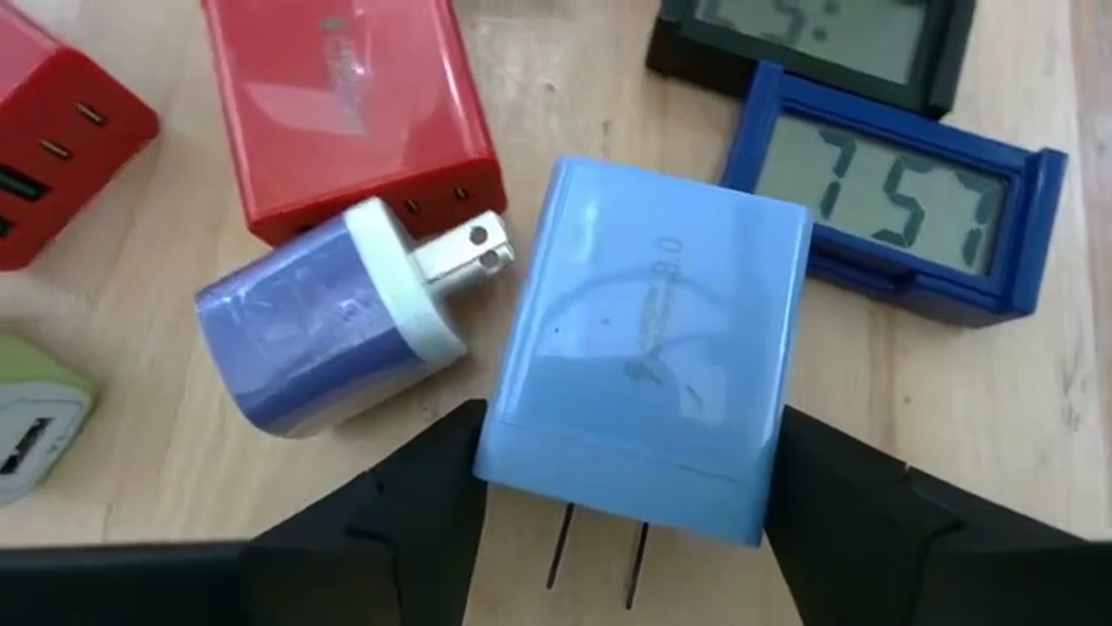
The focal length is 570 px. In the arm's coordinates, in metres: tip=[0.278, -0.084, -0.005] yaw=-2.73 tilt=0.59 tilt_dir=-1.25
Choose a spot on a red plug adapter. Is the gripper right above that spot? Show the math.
Red plug adapter: at (353, 110)
Spot straight below the gripper: (612, 416)
Error right in the picture ≈ -0.049 m
Error up in the picture ≈ 0.055 m
Picture right, in the arm's axes = (cos(yaw), sin(yaw)) = (cos(-2.73), sin(-2.73)) = (-0.916, -0.400)
Picture up, in the arm's axes = (-sin(yaw), cos(yaw)) = (0.400, -0.916)
Move = error right · picture right + error up · picture up = -0.049 · (-0.916, -0.400) + 0.055 · (0.400, -0.916) = (0.067, -0.031) m
Goal = tip + move = (0.278, -0.084) + (0.067, -0.031) = (0.345, -0.115) m
Distance to move = √(0.067² + (-0.031)²) = 0.074 m
Lined up (within 0.02 m)? 0.074 ≥ 0.02, so no
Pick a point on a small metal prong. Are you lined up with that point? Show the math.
Small metal prong: at (558, 555)
Spot straight below the gripper: (612, 416)
Error right in the picture ≈ -0.010 m
Error up in the picture ≈ -0.027 m
Picture right, in the arm's axes = (cos(yaw), sin(yaw)) = (cos(-2.73), sin(-2.73)) = (-0.916, -0.400)
Picture up, in the arm's axes = (-sin(yaw), cos(yaw)) = (0.400, -0.916)
Move = error right · picture right + error up · picture up = -0.010 · (-0.916, -0.400) + (-0.027) · (0.400, -0.916) = (-0.002, 0.029) m
Goal = tip + move = (0.278, -0.084) + (-0.002, 0.029) = (0.276, -0.055) m
Distance to move = √((-0.002)² + 0.029²) = 0.029 m
Lined up (within 0.02 m)? 0.029 ≥ 0.02, so no
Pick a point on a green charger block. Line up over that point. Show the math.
Green charger block: at (44, 392)
Spot straight below the gripper: (612, 416)
Error right in the picture ≈ -0.107 m
Error up in the picture ≈ 0.004 m
Picture right, in the arm's axes = (cos(yaw), sin(yaw)) = (cos(-2.73), sin(-2.73)) = (-0.916, -0.400)
Picture up, in the arm's axes = (-sin(yaw), cos(yaw)) = (0.400, -0.916)
Move = error right · picture right + error up · picture up = -0.107 · (-0.916, -0.400) + 0.004 · (0.400, -0.916) = (0.100, 0.039) m
Goal = tip + move = (0.278, -0.084) + (0.100, 0.039) = (0.378, -0.045) m
Distance to move = √(0.100² + 0.039²) = 0.107 m
Lined up before the move (within 0.02 m)? 0.107 ≥ 0.02, so no
